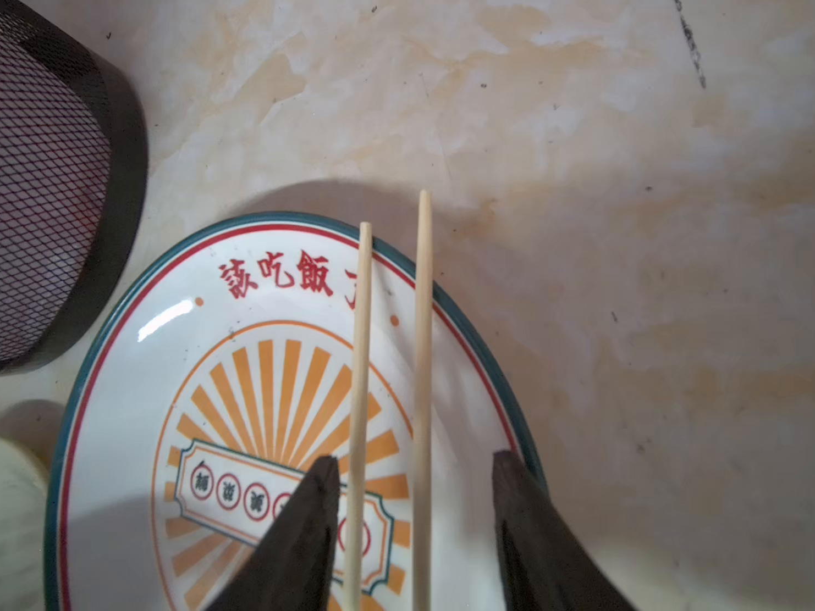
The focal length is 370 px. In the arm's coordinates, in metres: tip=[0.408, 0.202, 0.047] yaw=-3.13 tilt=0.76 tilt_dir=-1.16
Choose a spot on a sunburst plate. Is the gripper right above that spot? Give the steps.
Sunburst plate: at (245, 316)
Going straight down, the gripper lands at: (438, 465)
Gap right in the image: about -0.083 m
Gap up in the image: about 0.046 m
Image right, in the arm's axes = (cos(yaw), sin(yaw)) = (cos(-3.13), sin(-3.13)) = (-1.000, -0.012)
Image up, in the arm's axes = (-sin(yaw), cos(yaw)) = (0.012, -1.000)
Move = gap right * image right + gap up * image up = -0.083 * (-1.000, -0.012) + 0.046 * (0.012, -1.000) = (0.084, -0.045) m
Target = tip + move = (0.408, 0.202) + (0.084, -0.045) = (0.492, 0.157) m
Distance to move = sqrt(0.084^2 + (-0.045)^2) = 0.095 m
Lined up (within 0.02 m)? 0.095 >= 0.02, so no
